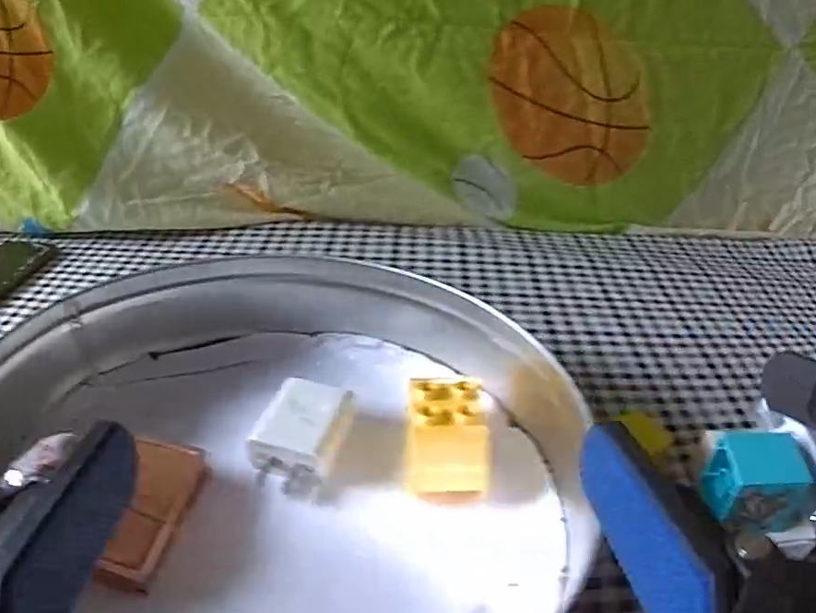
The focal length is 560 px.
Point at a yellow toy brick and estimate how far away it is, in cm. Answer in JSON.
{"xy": [446, 444], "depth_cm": 21.6}
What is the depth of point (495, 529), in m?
0.211
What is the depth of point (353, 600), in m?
0.187
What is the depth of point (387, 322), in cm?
31.1
